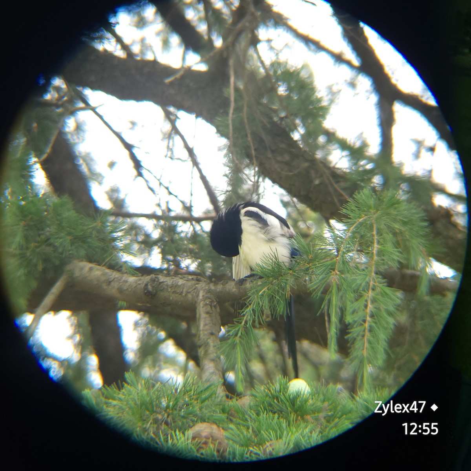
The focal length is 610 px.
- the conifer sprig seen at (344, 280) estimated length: 0.41 meters
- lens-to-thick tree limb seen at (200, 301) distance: 1.22 meters
